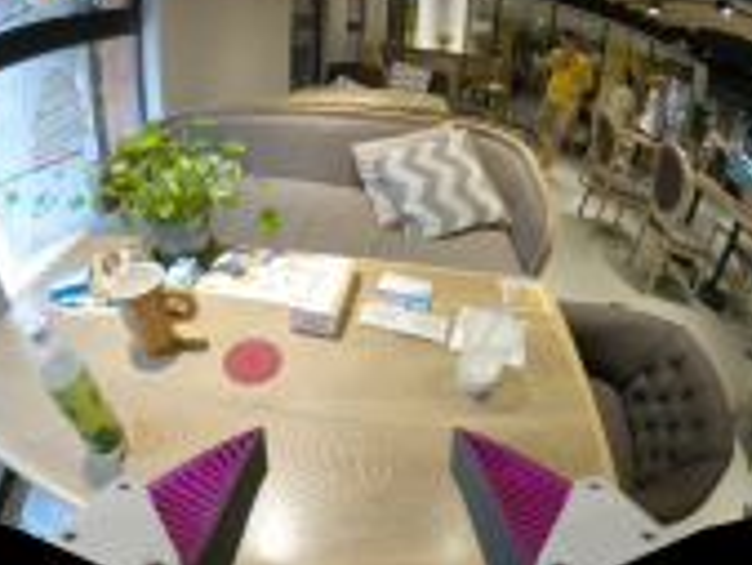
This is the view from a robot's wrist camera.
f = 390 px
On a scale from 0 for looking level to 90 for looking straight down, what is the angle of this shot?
~36°
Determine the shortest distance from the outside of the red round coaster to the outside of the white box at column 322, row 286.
~1.8 inches
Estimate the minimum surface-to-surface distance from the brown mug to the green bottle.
~5.8 inches
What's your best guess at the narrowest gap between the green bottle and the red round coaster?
~7.2 inches
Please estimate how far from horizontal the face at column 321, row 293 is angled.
~1°
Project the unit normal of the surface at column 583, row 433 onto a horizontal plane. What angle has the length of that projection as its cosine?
~90°
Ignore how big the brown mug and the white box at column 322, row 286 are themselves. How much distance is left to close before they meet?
~5.4 inches
